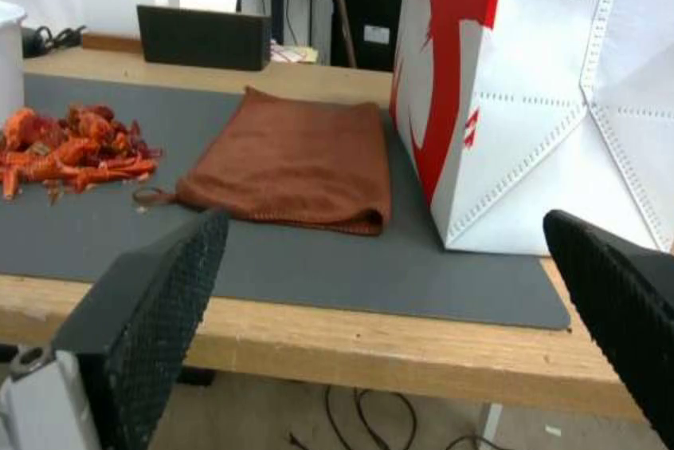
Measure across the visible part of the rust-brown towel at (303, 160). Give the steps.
Real span ≈ 20.4 cm
Edges: (207, 148), (388, 171)
Span in pixels = sqrt((388 - 207)^2 + (171 - 148)^2) = 182 px
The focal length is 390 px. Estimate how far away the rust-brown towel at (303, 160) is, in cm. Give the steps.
Depth = focal length * real span / span in pixels = 390 * 20.4 / 182 = 43.7 cm
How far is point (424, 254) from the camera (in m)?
0.317
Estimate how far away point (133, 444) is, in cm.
7.5
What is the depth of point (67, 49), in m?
0.785
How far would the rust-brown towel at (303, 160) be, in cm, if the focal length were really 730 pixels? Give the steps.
Depth = focal length * real span / span in pixels = 730 * 20.4 / 182 = 81.8 cm
